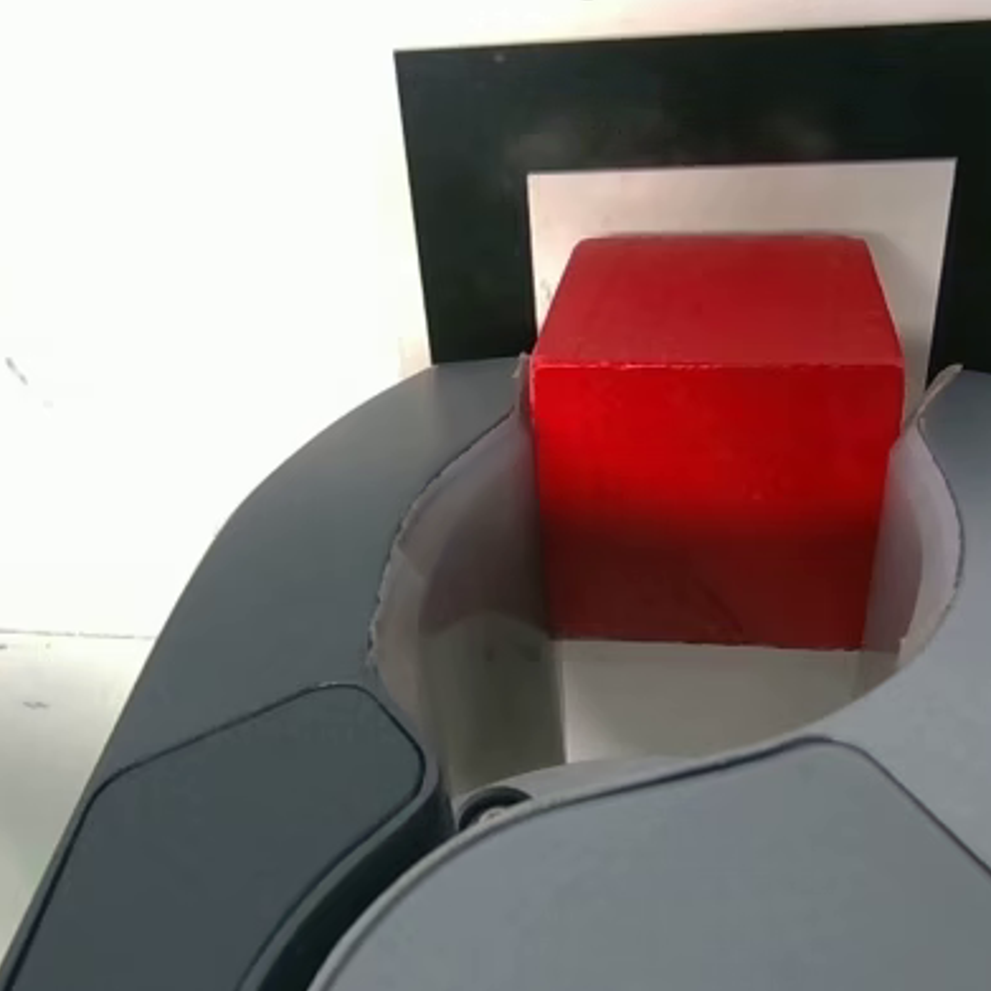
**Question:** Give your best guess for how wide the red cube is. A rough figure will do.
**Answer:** approx. 4 cm

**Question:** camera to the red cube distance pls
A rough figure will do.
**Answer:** approx. 11 cm

